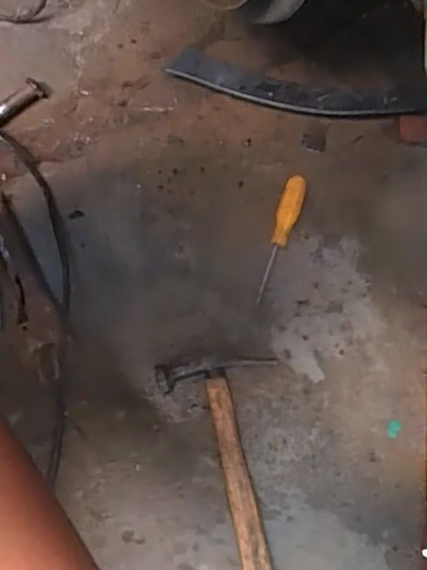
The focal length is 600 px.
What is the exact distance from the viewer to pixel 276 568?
0.608 m

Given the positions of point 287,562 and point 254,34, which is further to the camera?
point 254,34

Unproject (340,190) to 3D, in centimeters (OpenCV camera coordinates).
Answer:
(15.5, -11.6, 72.1)

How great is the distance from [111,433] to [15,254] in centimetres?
22.5

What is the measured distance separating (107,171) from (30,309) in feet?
0.600

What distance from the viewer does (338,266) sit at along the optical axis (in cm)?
69.4

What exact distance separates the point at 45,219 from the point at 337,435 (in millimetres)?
405

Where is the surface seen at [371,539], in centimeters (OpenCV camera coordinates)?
(15.9, 25.3, 61.0)

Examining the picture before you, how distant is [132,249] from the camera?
0.704 meters

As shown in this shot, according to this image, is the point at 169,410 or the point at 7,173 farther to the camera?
the point at 7,173

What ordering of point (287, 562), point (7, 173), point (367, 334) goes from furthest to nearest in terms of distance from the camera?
point (7, 173) → point (367, 334) → point (287, 562)

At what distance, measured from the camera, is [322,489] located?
626 mm

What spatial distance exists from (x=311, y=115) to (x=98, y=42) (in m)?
0.297

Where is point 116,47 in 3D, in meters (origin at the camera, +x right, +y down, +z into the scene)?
(-0.127, -0.312, 0.787)

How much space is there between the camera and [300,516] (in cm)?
62.0

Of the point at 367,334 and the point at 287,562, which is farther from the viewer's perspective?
the point at 367,334

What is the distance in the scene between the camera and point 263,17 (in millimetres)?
525

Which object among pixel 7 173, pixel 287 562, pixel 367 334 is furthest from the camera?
pixel 7 173

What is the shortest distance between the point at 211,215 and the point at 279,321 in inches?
5.89

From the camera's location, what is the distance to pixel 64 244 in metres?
0.709

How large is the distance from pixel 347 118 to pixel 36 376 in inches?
18.57

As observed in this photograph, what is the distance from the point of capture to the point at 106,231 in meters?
0.712

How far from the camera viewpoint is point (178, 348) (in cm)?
67.6
